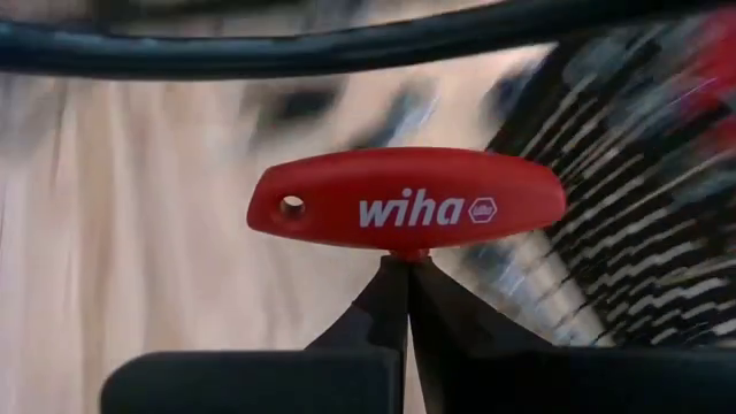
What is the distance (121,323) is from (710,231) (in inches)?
17.51

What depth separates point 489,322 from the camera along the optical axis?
0.066 metres

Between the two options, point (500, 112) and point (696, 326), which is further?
point (500, 112)

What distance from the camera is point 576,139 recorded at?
0.958 ft

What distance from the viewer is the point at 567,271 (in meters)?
0.353

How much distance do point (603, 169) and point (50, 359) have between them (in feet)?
1.527

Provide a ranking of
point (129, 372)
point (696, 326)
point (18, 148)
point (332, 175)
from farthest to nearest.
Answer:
point (18, 148), point (696, 326), point (332, 175), point (129, 372)

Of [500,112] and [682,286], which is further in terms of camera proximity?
[500,112]

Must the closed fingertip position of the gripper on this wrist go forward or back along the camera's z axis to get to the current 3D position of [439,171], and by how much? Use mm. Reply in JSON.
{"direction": "back", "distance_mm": 21}

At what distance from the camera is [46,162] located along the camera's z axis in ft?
1.254

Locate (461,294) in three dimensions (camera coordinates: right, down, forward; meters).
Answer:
(0.018, 0.018, 0.078)

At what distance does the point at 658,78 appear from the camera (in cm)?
22.5

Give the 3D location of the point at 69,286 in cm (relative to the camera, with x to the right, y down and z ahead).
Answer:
(-27.3, 7.1, 32.9)

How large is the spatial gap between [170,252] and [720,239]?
0.423 m

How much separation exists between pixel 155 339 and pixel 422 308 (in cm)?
32.0

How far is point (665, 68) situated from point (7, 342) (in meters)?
0.521

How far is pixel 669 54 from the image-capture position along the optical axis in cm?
21.5

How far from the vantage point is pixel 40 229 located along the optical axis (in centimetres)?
35.0

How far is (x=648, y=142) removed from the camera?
243 mm

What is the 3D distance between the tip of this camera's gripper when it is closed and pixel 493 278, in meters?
0.282

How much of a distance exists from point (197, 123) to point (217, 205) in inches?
4.34

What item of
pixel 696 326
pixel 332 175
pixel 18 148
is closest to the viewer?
pixel 332 175

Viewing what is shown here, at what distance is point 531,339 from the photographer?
60mm

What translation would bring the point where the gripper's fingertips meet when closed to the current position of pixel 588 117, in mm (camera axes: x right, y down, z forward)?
(148, -85, 167)

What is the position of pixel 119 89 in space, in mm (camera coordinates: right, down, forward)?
(-300, -138, 431)

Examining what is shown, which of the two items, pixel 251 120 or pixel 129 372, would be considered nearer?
pixel 129 372

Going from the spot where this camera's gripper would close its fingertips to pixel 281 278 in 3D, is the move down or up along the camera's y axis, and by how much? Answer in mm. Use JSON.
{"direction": "down", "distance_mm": 49}
